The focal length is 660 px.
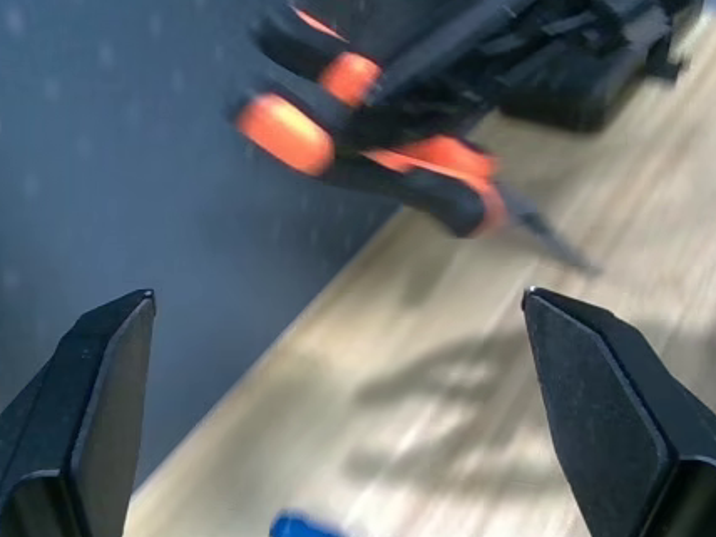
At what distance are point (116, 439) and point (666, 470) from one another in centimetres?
7.7

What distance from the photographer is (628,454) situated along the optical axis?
90 mm

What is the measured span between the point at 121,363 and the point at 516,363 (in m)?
0.271

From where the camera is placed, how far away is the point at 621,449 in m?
0.092

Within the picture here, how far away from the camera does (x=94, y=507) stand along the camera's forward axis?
87mm

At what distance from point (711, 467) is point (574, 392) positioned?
0.030 m

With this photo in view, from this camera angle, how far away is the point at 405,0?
0.366 metres

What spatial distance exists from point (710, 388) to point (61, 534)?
1.010ft

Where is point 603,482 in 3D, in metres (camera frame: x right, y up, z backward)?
(0.036, -0.032, -0.097)

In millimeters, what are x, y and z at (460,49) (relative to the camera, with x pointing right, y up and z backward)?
(34, 74, -227)

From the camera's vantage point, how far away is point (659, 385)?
9.2cm

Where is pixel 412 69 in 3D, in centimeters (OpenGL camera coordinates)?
(1.8, 6.7, -22.8)

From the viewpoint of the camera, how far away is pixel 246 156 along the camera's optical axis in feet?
0.967

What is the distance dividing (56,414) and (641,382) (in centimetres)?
8.0

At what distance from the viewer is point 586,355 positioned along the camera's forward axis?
0.104 meters

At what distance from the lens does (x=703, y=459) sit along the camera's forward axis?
7.9cm

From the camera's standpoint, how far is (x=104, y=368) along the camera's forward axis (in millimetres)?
96
